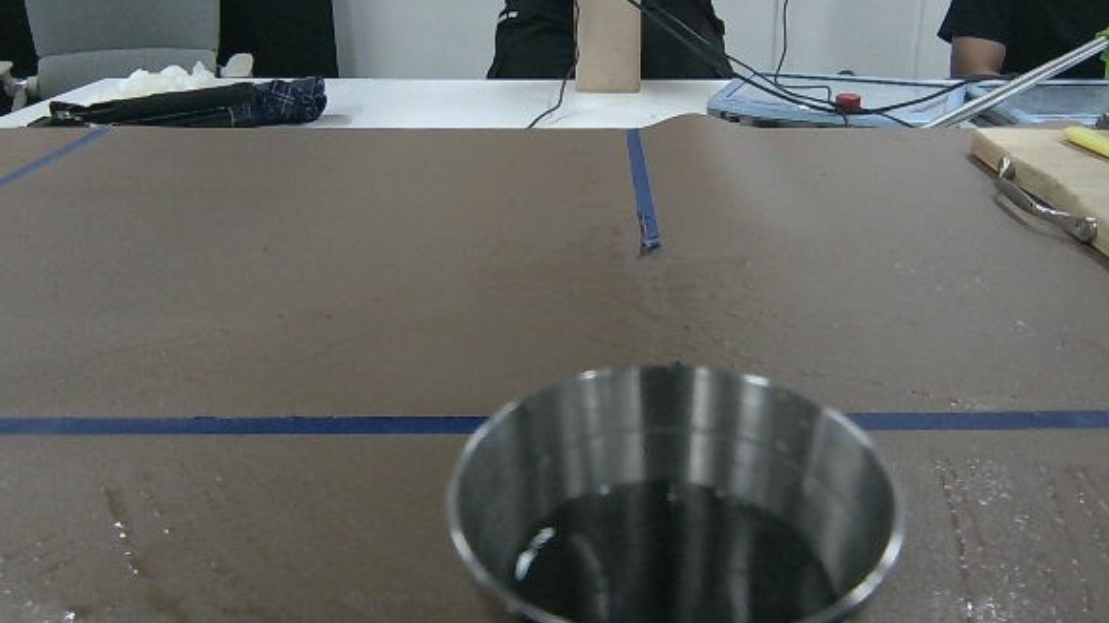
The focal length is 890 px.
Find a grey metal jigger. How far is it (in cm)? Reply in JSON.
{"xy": [729, 436], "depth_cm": 11.6}
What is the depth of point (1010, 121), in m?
1.046
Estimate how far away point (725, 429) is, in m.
0.116
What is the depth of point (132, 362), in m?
0.346
